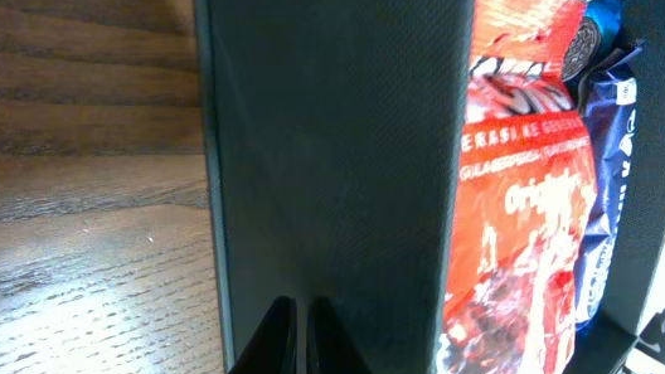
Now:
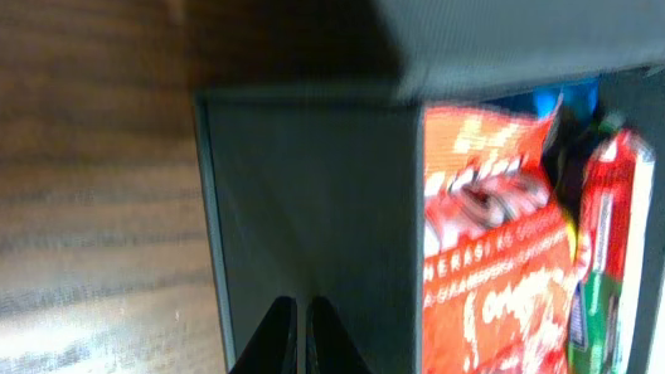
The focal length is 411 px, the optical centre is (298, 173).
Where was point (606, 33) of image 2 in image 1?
out of view
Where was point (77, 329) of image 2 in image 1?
[34, 250]
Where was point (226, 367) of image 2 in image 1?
[209, 298]
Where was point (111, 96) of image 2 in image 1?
out of view
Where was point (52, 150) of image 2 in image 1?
out of view
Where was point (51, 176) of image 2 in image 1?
out of view
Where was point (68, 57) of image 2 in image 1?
out of view
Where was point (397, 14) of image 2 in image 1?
out of view
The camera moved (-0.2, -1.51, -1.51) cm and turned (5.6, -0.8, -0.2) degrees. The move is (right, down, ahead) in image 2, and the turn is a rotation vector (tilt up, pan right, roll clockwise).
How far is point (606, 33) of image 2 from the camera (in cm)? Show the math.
In image 1: out of view, so can't triangulate
Estimated depth ~ 10.5 cm
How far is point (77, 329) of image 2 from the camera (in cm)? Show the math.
In image 1: (34, 250)
Lens distortion: small
With the camera's turn undone = (34, 250) rotated by (-5.6, 0.8, 0.2) degrees = (36, 291)
Disparity in x = 36 - 77 = -41 px
Pixels from centre = 36 - 298 = -262 px
Depth = (focal length * move right - pixels from centre * move ahead) / disparity = (411 * (-0.2) - (-262) * (-1.51)) / (-41) = (-82.2 - 395.62) / (-41) = -477.82 / (-41) = 11.7 cm
